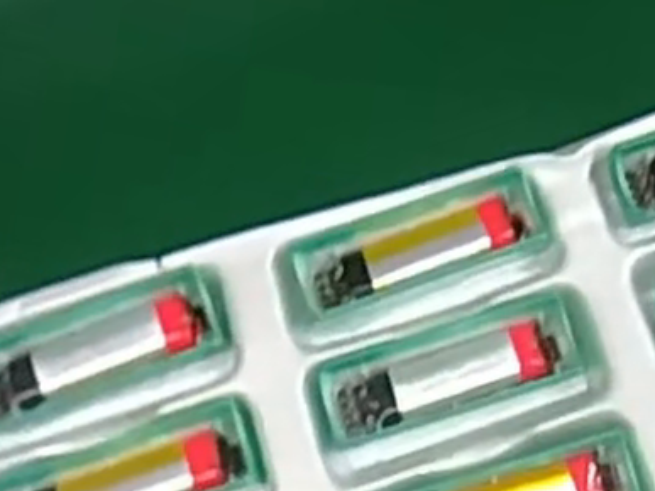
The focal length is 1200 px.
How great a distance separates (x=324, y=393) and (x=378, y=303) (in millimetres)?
34

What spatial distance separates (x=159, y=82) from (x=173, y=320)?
0.635 feet

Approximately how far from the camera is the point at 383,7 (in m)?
0.574

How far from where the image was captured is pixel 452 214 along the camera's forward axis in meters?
0.397

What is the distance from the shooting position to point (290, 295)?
1.304ft

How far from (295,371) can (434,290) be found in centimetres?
5.0

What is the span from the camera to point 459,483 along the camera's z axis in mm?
371

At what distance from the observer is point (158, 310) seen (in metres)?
0.405

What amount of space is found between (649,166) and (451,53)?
19.4 centimetres

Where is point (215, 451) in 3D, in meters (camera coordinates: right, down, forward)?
(-0.032, 0.063, 0.387)

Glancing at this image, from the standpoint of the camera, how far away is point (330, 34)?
57.7 centimetres

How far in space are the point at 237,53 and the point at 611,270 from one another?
254 mm

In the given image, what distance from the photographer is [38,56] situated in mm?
553

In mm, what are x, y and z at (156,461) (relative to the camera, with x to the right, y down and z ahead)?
(-50, 66, 391)

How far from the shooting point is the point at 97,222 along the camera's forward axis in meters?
0.563

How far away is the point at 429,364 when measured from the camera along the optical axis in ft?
1.262

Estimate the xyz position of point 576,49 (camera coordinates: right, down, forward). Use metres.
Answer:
(0.116, -0.092, 0.553)
